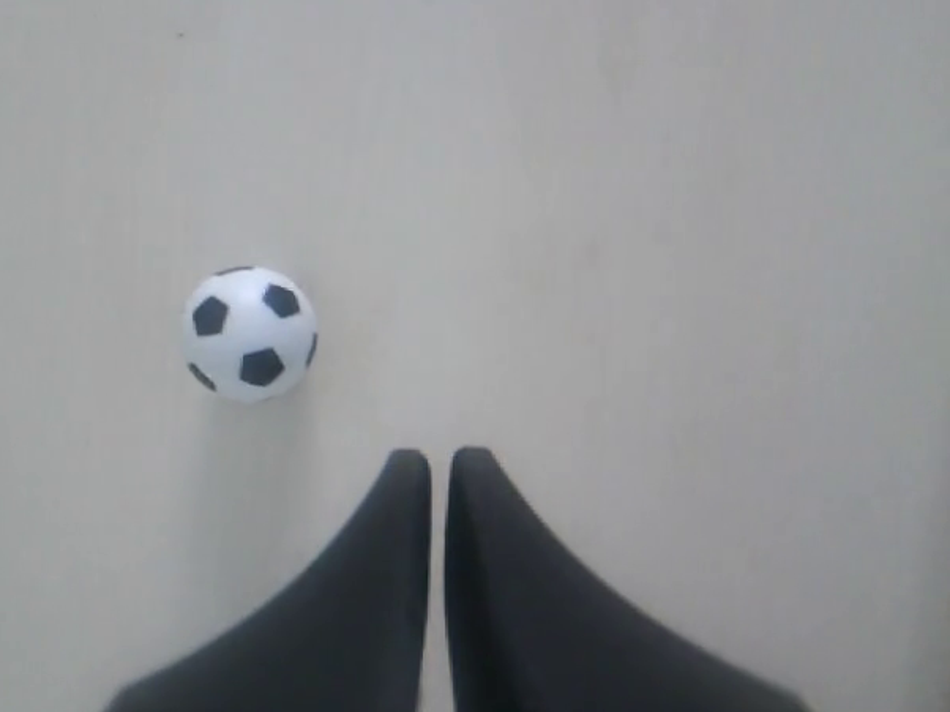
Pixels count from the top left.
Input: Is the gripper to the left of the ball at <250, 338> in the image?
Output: No
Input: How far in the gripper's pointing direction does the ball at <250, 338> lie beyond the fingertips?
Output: 2.8 inches
